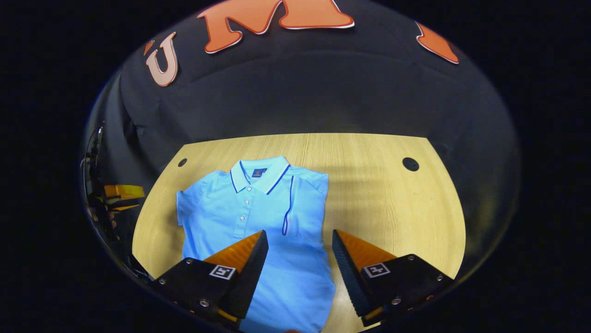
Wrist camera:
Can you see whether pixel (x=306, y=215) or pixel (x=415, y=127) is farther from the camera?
pixel (x=415, y=127)
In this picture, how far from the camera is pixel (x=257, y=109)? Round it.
39 centimeters
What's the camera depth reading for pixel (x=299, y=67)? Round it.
25 centimeters
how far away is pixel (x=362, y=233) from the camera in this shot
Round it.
23 centimeters
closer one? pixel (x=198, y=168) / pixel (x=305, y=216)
pixel (x=305, y=216)
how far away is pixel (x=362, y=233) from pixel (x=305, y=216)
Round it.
11 centimeters
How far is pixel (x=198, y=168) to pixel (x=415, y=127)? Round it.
74 centimeters
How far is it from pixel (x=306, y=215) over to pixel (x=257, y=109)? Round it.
35 centimeters
